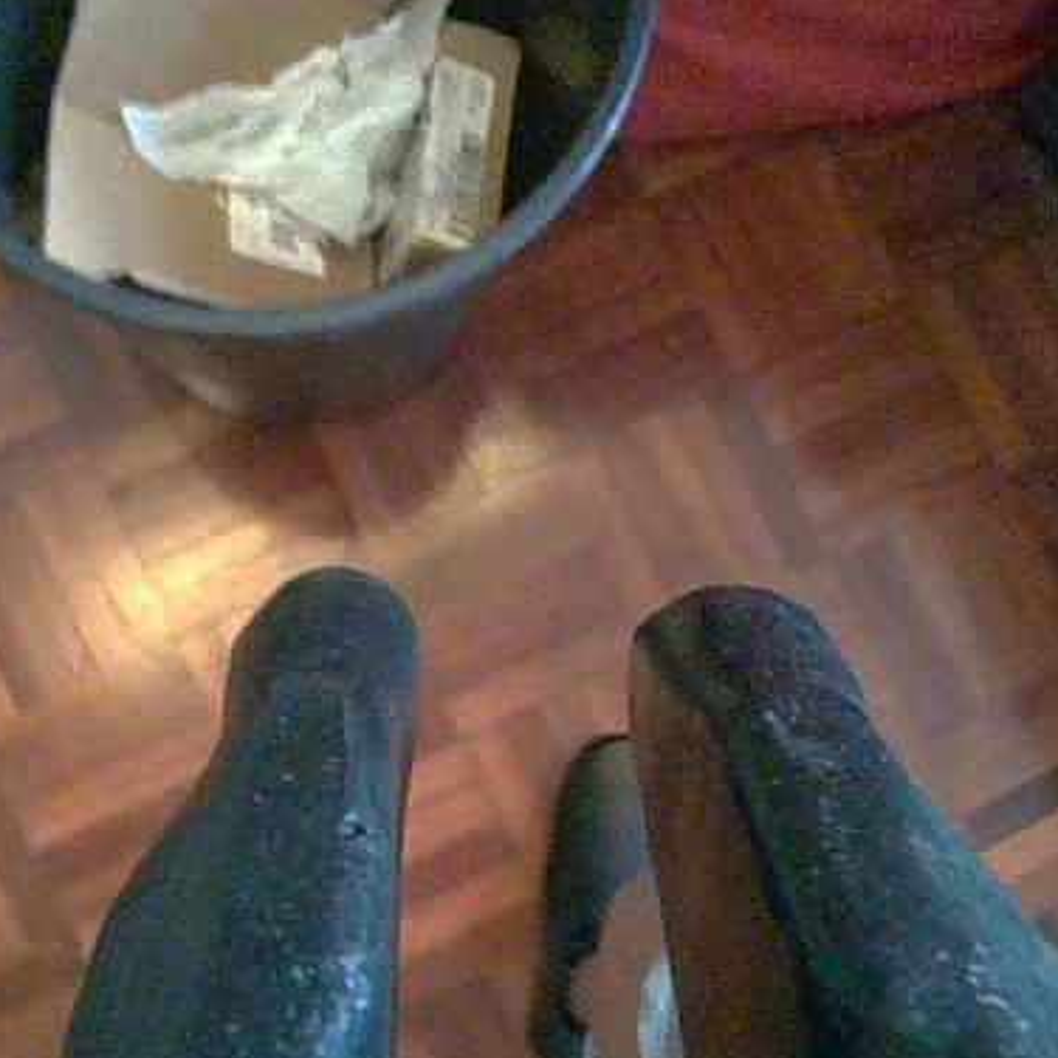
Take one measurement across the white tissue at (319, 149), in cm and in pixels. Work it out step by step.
Actual size ≈ 8.3 cm
Edge pixels: (290, 70), (355, 244)
Size in pixels = √((355 - 290)² + (244 - 70)²) = 186 px
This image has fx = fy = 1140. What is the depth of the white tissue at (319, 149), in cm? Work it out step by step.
Depth = focal length × actual size / size in pixels = 1140 × 8.3 / 186 = 50.9 cm
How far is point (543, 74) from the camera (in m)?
0.501
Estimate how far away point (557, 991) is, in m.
0.612
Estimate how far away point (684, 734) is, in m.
0.086
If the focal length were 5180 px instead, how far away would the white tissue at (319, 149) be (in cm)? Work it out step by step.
Depth = focal length × actual size / size in pixels = 5180 × 8.3 / 186 = 231.2 cm
